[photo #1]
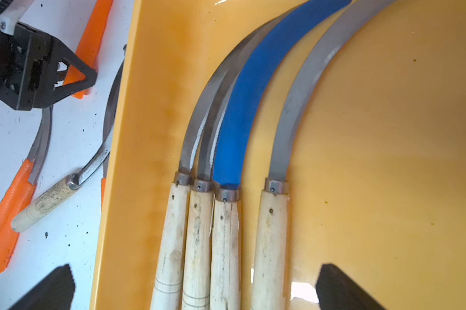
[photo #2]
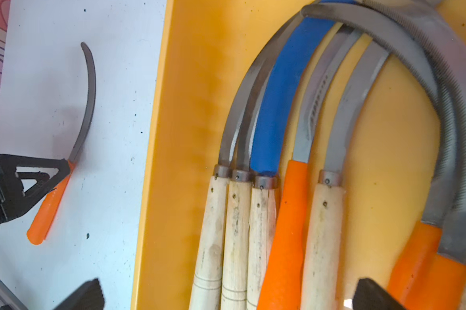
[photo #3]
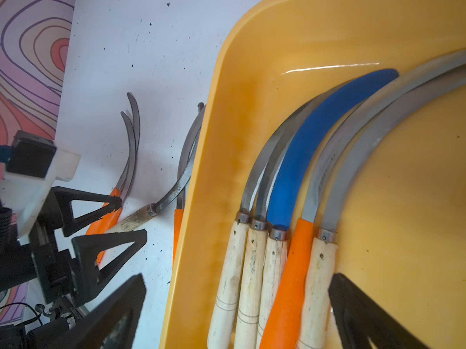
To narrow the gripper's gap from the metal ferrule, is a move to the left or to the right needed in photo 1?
Right.
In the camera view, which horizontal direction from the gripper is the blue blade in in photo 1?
Right.
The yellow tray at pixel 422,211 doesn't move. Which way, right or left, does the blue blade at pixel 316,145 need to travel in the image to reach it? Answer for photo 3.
Right.
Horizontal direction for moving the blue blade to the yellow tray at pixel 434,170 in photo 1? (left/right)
Right.
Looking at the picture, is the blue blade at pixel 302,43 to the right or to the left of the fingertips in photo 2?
Right.
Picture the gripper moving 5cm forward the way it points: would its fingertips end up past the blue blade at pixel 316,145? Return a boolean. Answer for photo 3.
False
